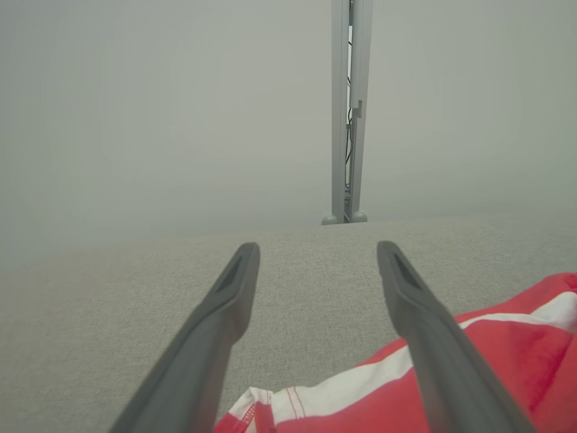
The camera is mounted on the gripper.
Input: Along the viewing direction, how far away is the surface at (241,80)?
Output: 639mm
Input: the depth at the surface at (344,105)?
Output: 657mm
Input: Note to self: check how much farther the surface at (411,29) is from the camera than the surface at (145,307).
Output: 292mm
